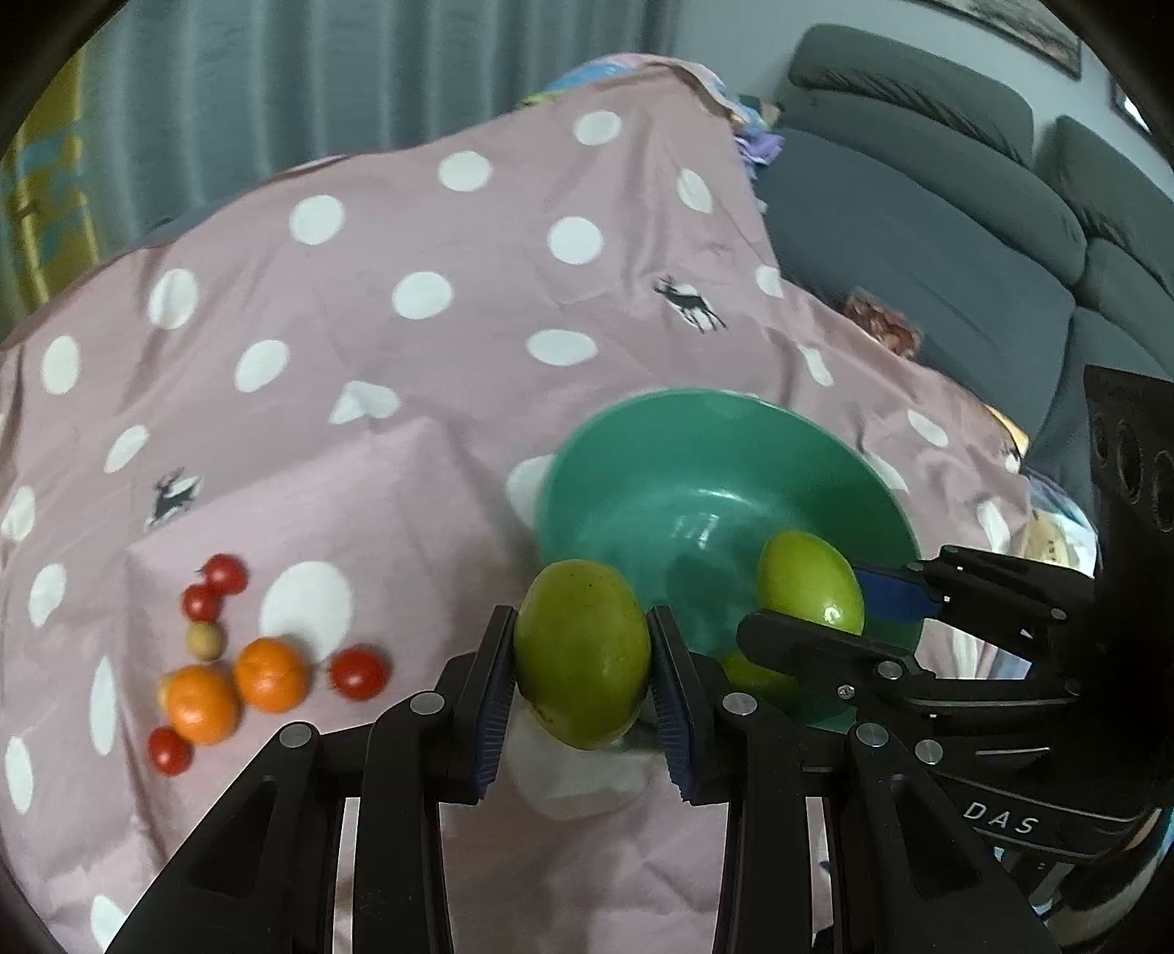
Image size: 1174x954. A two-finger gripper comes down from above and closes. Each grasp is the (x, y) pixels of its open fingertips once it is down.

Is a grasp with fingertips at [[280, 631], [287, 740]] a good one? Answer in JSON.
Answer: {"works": true}

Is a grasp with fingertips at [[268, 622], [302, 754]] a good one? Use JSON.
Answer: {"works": true}

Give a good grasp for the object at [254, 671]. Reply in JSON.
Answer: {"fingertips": [[260, 731], [306, 637]]}

